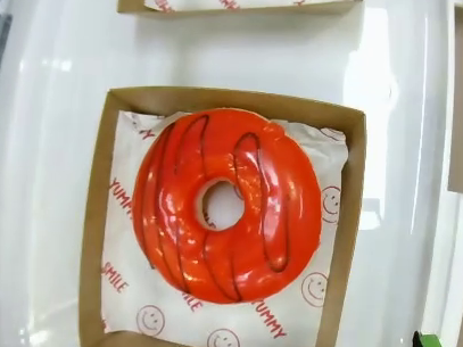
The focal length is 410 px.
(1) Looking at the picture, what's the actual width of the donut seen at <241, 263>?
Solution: 89 mm
